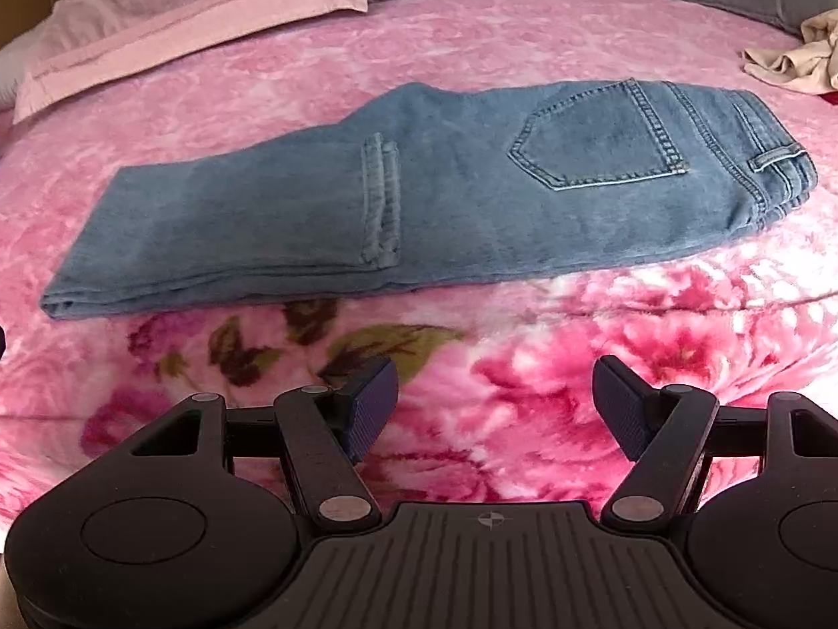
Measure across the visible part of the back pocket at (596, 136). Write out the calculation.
True size: about 13.0 cm
Edges: (508, 151), (663, 125)
Apparent size = sqrt((663 - 508)^2 + (151 - 125)^2) = 157 px
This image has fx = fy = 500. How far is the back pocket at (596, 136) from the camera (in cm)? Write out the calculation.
Distance = focal length * true size / apparent size = 500 * 13.0 / 157 = 41.4 cm
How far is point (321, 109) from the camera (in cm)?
55.4
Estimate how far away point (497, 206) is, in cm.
35.8
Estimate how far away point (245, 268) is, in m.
0.311
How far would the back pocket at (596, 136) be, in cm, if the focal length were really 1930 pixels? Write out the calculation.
Distance = focal length * true size / apparent size = 1930 * 13.0 / 157 = 159.8 cm
